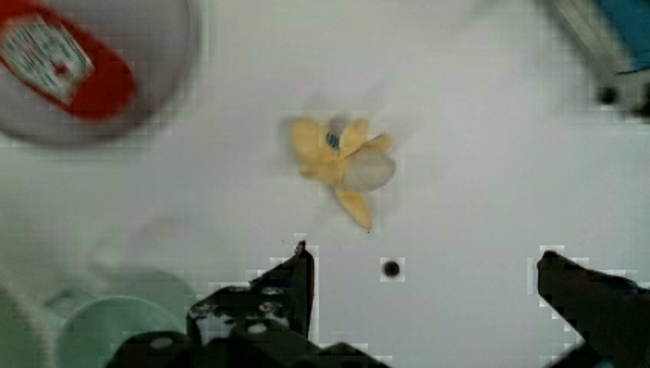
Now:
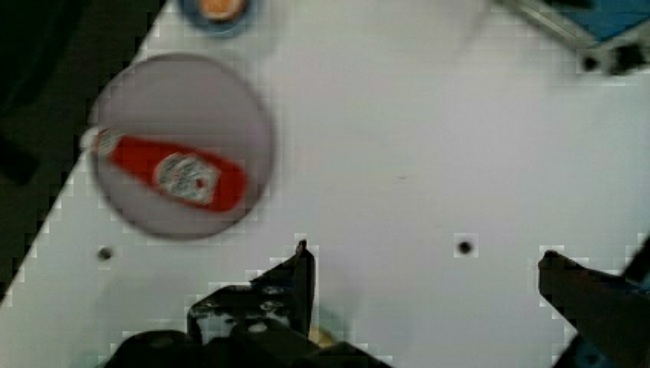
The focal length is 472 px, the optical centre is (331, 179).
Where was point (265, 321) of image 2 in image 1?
on the gripper
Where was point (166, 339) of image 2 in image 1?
on the gripper
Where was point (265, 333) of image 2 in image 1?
on the gripper
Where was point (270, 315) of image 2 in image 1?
on the gripper
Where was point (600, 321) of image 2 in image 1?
on the gripper
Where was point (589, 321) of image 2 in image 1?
on the gripper
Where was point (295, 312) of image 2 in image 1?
on the gripper
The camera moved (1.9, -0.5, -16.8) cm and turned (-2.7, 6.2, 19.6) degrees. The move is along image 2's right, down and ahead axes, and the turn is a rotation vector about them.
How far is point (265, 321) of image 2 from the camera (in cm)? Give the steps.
Same point in image 1: it moves with the camera, so can't triangulate
Depth ≈ 10.3 cm
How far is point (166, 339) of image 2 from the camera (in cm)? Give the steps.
Same point in image 1: it moves with the camera, so can't triangulate
Depth ≈ 9.5 cm
